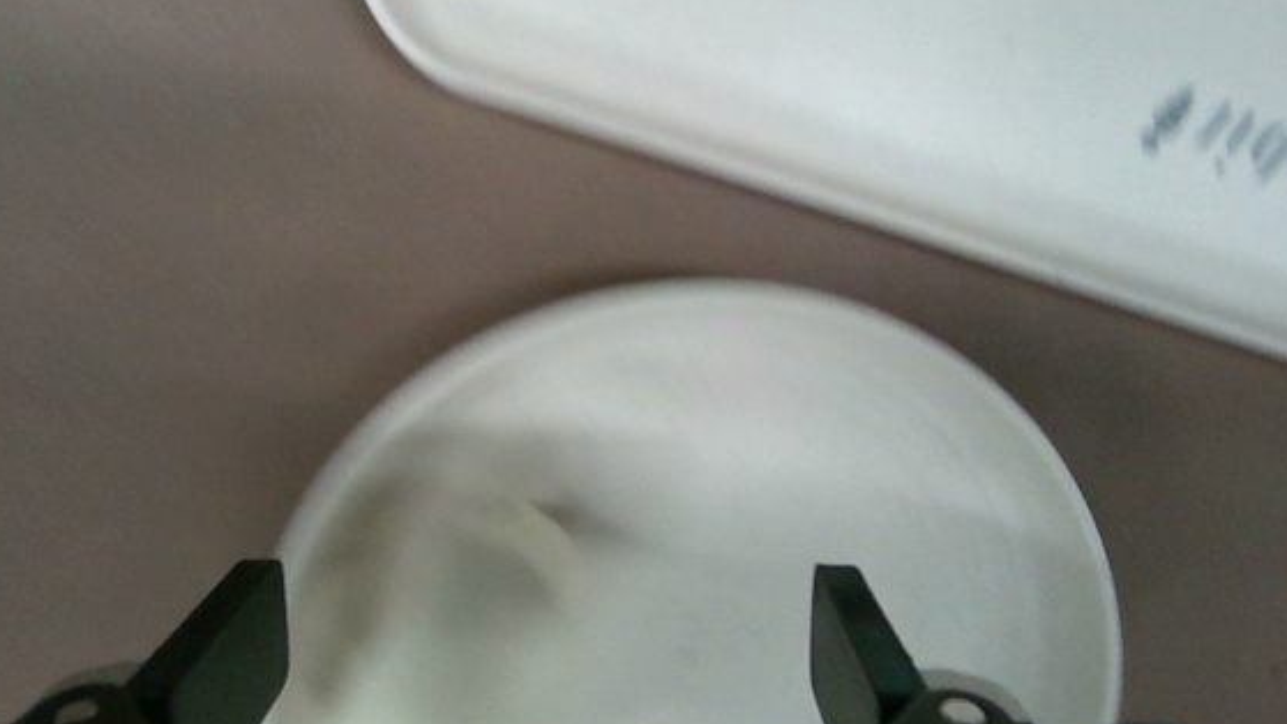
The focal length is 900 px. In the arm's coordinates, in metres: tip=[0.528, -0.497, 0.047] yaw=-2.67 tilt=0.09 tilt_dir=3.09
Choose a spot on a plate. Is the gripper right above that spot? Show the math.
Plate: at (554, 556)
Spot straight below the gripper: (545, 524)
Error right in the image ≈ 0.002 m
Error up in the image ≈ -0.007 m
Image right, in the arm's axes = (cos(yaw), sin(yaw)) = (cos(-2.67), sin(-2.67)) = (-0.891, -0.454)
Image up, in the arm's axes = (-sin(yaw), cos(yaw)) = (0.454, -0.891)
Move = error right * image right + error up * image up = 0.002 * (-0.891, -0.454) + (-0.007) * (0.454, -0.891) = (-0.005, 0.005) m
Target = tip + move = (0.528, -0.497) + (-0.005, 0.005) = (0.523, -0.492) m
Distance to move = sqrt((-0.005)^2 + 0.005^2) = 0.007 m
Lined up (within 0.02 m)? 0.007 < 0.02, so yes
